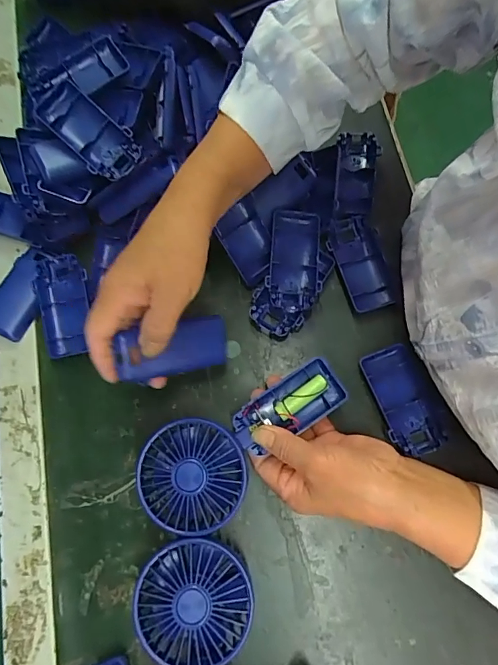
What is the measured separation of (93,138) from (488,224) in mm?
325

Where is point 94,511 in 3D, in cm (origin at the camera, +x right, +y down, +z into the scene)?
(-13.3, 15.4, 37.4)

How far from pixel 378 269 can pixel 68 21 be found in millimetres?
423

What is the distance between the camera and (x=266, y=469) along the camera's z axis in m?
0.35

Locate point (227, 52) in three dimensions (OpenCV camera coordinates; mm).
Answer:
(-20, -260, 404)

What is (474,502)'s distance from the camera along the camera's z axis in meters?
0.31

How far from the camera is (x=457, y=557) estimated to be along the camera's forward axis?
0.29m

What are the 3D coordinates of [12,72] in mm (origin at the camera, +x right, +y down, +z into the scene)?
(-252, -277, 463)

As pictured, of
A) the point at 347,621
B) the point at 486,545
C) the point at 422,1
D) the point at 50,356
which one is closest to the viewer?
the point at 422,1

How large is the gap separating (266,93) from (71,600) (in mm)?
416

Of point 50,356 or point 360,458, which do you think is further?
point 50,356

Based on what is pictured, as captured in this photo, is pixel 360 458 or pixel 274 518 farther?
pixel 274 518

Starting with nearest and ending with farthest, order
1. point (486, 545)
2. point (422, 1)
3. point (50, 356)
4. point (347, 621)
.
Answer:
point (422, 1) → point (486, 545) → point (347, 621) → point (50, 356)

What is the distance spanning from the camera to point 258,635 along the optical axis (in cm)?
35.0

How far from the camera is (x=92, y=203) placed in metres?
0.41

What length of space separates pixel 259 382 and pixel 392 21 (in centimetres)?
28.6

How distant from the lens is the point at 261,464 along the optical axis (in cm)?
35.8

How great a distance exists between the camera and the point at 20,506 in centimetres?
36.9

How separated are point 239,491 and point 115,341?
0.15 m

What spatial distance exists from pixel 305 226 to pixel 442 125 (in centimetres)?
23.0

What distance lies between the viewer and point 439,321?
31.0 cm

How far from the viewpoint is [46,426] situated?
390mm
